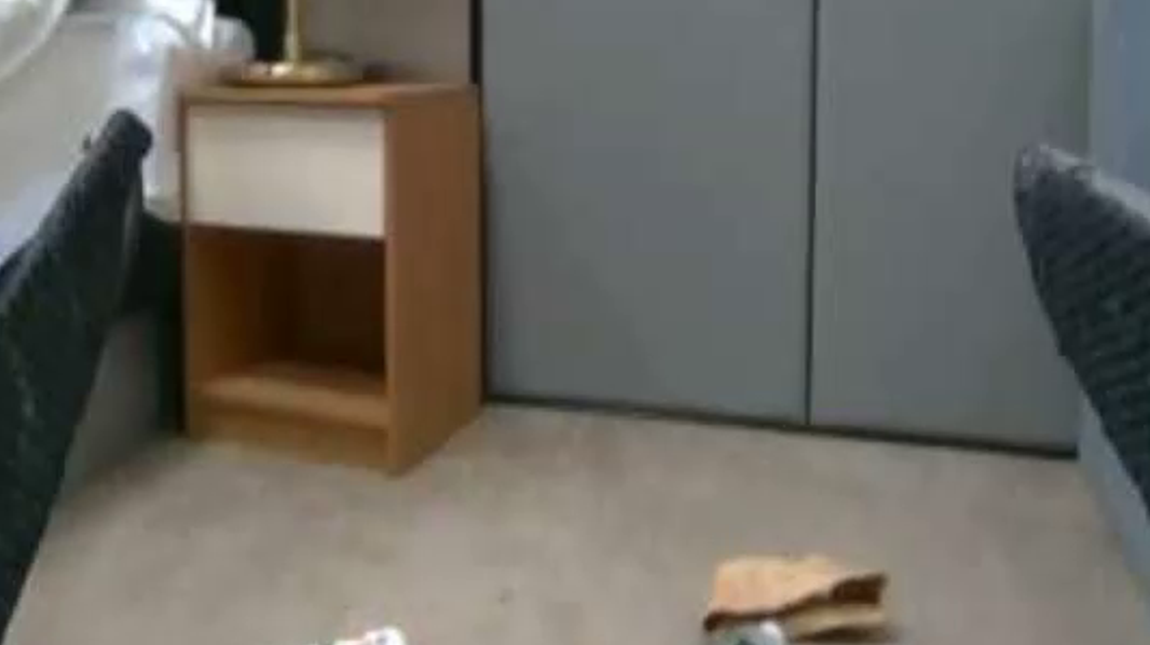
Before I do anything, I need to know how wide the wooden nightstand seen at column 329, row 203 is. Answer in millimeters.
roughly 460 mm
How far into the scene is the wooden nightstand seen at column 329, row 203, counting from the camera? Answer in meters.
The camera is 1.52 m from the wooden nightstand seen at column 329, row 203.
